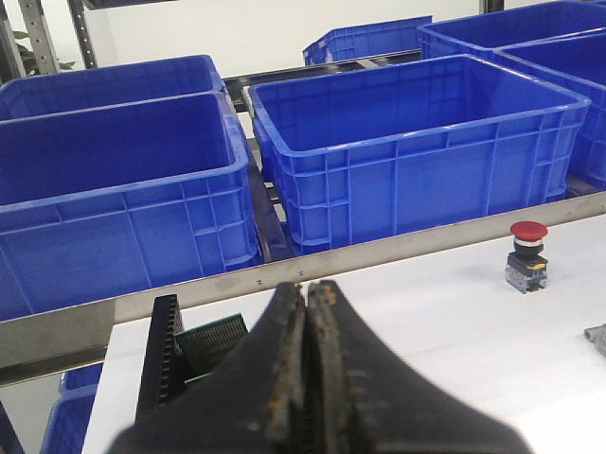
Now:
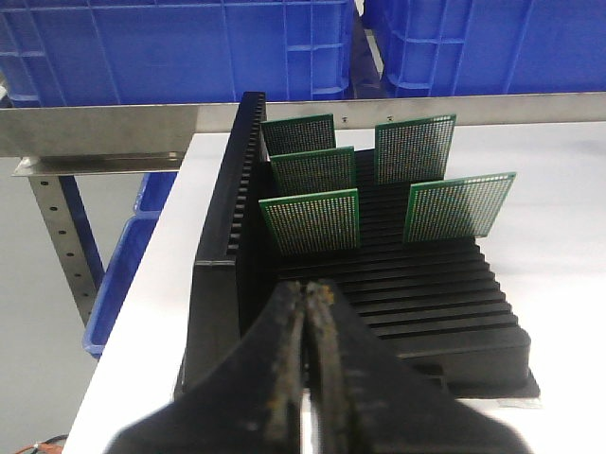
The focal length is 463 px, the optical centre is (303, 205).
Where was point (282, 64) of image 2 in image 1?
[192, 247]
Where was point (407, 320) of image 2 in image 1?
out of view
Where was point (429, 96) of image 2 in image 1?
[331, 249]
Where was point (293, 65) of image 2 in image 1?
[202, 246]
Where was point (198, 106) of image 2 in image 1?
[114, 299]
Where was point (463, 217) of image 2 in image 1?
hidden
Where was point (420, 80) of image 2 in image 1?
[321, 236]
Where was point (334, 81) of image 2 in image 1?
[244, 251]
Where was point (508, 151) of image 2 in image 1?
[408, 290]
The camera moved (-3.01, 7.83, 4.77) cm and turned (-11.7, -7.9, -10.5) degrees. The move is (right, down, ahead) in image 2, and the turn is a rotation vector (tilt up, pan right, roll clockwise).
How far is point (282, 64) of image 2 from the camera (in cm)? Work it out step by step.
In image 1: (192, 247)
Lens distortion: small
Corrected for the turn = (192, 247) rotated by (11.7, 7.9, 10.5) degrees = (260, 138)
Parallax in y = 138 - 64 = 74 px
Pixels from centre = 138 - 205 = -67 px
Depth = (focal length * move down - pixels from centre * move ahead) / parallax = (463 * 7.83 - (-67) * 4.77) / 74 = (3625.29 - (-319.59)) / 74 = 3944.88 / 74 = 53.3 cm
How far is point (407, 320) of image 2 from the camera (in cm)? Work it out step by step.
In image 1: out of view, so can't triangulate
Depth ~ 27.8 cm
